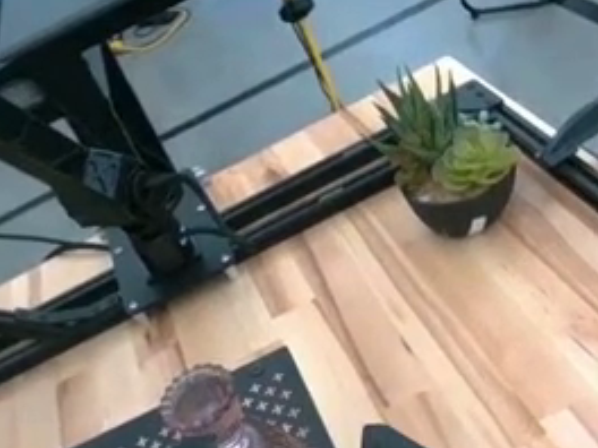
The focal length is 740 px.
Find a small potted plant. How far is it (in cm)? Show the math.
Location: (449, 150)
Edge pixels: (402, 190), (472, 120)
Apparent size = √((472 - 402)² + (190 - 120)²) = 99 px
Physical size ≈ 8.5 cm
Distance = focal length × physical size / apparent size = 740 × 8.5 / 99 = 63.5 cm
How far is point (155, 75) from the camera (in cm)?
332.5
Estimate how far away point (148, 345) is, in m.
0.752
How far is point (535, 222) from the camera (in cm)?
65.7
